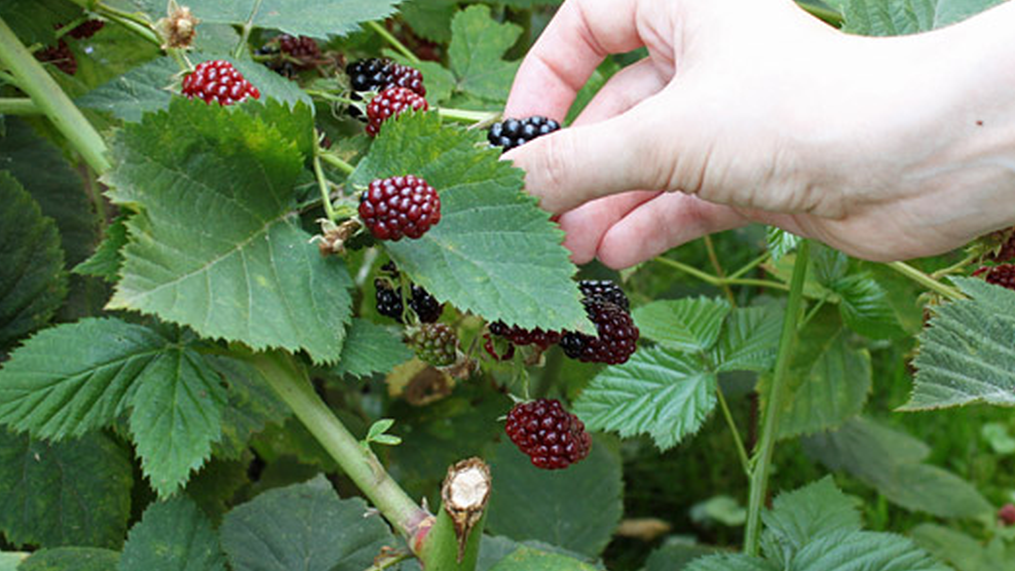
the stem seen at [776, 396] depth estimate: 25.1 inches.
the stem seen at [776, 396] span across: 0.2 inches.
